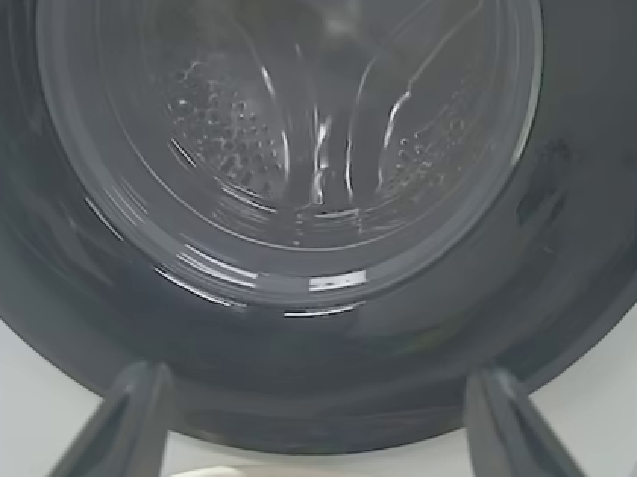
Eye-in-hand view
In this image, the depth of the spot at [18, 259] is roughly fifty-one centimetres.
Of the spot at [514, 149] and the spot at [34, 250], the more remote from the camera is the spot at [34, 250].
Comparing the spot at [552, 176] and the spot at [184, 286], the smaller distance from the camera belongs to the spot at [552, 176].
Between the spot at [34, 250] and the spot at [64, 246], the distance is two centimetres.
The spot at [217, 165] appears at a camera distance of fifty-three centimetres.
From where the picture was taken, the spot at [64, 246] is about fifty-one centimetres away.
